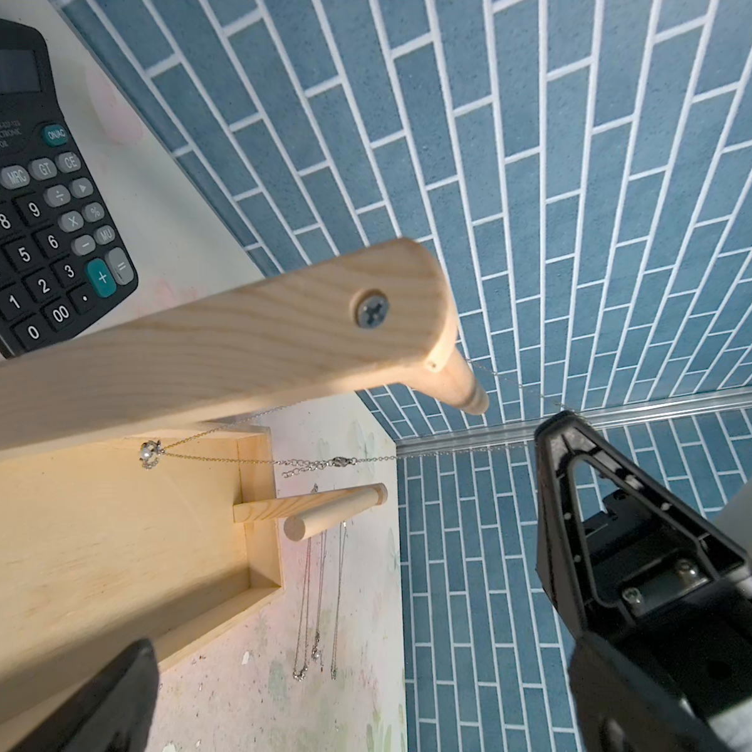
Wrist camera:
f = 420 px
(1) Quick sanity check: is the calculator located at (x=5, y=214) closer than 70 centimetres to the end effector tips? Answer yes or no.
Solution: Yes
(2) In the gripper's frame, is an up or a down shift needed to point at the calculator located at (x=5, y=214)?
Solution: Up
